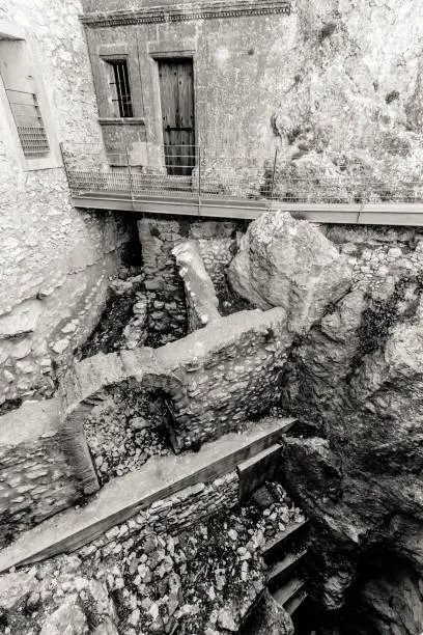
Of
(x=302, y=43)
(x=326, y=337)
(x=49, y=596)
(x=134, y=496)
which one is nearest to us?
(x=49, y=596)

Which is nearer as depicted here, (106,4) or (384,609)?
(384,609)

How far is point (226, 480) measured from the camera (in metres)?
5.73

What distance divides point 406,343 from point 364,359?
0.73 m

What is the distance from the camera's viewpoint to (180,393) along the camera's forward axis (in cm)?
483

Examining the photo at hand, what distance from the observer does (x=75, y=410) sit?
4066 mm

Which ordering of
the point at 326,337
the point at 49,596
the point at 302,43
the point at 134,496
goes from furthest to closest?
the point at 302,43 → the point at 326,337 → the point at 134,496 → the point at 49,596

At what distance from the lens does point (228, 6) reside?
6.79 metres

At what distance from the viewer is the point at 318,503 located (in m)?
6.23

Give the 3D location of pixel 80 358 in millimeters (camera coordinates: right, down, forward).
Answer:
(-2969, 927, 7461)

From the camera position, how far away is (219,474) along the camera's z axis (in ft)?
18.6

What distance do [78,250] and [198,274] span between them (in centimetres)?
290

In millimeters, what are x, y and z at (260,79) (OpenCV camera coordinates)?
(1094, -5285, 7320)

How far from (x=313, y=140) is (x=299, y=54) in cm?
174

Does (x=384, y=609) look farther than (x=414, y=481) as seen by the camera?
Yes

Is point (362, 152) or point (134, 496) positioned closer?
point (134, 496)

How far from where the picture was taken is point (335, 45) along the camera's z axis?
701 cm

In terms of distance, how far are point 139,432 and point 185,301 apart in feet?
10.4

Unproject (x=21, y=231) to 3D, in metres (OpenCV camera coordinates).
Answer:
(-3.44, -1.55, 5.96)

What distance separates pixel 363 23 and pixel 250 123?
2845 mm

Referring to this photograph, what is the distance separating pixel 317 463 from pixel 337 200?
16.3 ft

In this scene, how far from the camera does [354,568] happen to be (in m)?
6.30

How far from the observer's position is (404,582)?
587 cm
